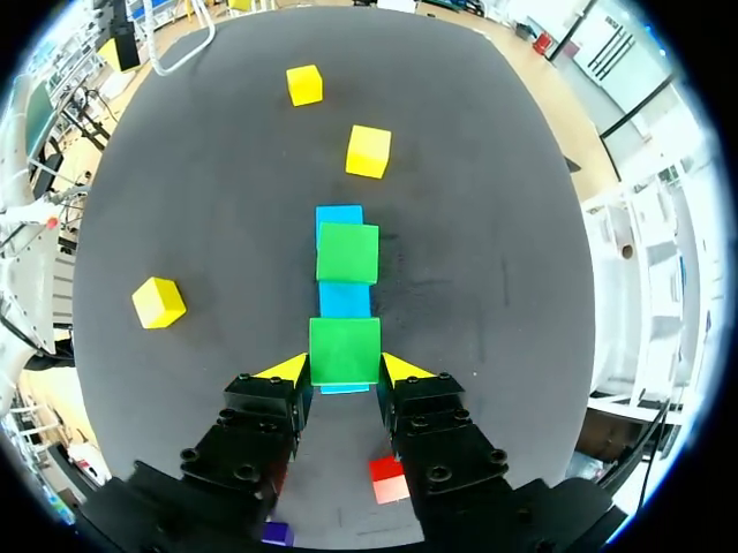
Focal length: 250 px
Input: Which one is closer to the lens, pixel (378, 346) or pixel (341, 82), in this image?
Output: pixel (378, 346)
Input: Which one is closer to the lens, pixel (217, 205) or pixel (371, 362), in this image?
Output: pixel (371, 362)
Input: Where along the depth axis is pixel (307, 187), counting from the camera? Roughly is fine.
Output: approximately 19 cm
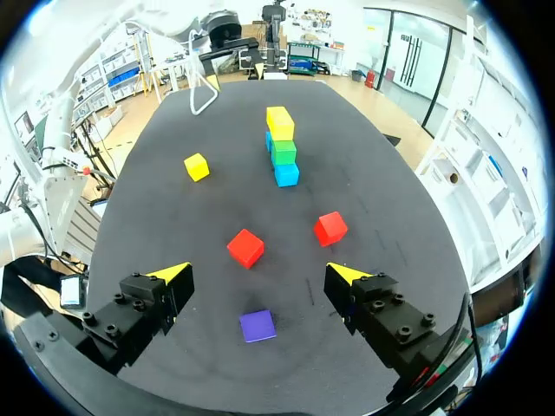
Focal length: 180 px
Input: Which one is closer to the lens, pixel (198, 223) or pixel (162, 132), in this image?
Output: pixel (198, 223)
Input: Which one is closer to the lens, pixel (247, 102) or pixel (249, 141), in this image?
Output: pixel (249, 141)
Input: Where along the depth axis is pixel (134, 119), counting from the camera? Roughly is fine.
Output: approximately 212 cm
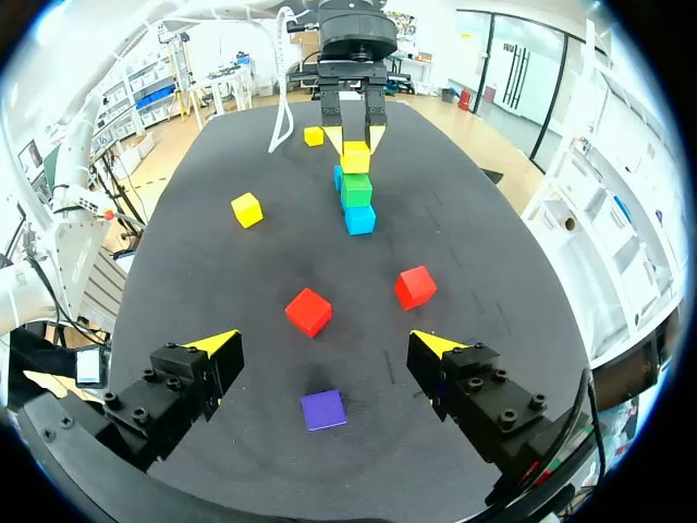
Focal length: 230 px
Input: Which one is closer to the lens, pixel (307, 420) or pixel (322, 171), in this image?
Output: pixel (307, 420)
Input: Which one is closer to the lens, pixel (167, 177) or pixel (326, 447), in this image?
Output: pixel (326, 447)
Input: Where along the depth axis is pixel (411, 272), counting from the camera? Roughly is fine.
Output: approximately 22 cm
